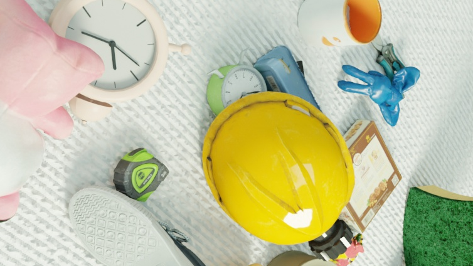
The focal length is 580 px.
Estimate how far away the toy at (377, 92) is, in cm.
100.6
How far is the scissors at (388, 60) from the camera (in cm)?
104.8
